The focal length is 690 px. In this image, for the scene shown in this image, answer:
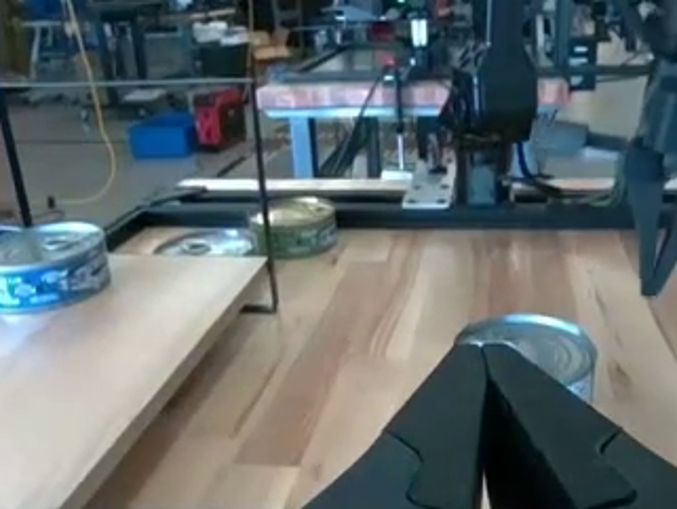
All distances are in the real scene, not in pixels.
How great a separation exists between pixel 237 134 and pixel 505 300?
411.0 cm

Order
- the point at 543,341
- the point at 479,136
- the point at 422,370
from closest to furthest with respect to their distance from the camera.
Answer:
the point at 543,341 → the point at 422,370 → the point at 479,136

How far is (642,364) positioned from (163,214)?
1.710ft

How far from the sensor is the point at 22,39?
514.6cm

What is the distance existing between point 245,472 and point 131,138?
161.70 inches

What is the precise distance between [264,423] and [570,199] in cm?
42.7

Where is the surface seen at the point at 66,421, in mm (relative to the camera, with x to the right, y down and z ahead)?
(-133, 83, 356)

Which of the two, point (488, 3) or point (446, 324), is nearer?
point (446, 324)

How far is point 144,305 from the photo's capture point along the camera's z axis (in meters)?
0.478

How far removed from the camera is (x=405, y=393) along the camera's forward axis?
42.7cm

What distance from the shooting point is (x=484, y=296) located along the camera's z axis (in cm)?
54.7

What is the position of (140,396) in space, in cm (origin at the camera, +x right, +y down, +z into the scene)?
(-10.2, 7.4, 37.4)

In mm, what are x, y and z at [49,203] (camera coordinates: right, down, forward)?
(-1391, -246, 3528)

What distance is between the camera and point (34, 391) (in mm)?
385

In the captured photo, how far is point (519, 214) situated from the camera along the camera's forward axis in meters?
0.677

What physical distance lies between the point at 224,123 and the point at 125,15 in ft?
3.410

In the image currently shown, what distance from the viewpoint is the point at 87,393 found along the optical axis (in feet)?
1.248

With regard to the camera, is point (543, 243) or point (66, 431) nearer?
point (66, 431)

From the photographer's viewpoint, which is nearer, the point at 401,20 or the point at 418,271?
the point at 418,271

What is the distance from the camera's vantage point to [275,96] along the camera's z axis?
1.791 m

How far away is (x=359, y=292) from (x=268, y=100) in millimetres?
1312

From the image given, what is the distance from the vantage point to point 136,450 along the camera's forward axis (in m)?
0.400

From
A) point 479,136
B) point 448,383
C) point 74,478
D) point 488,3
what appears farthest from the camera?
point 479,136
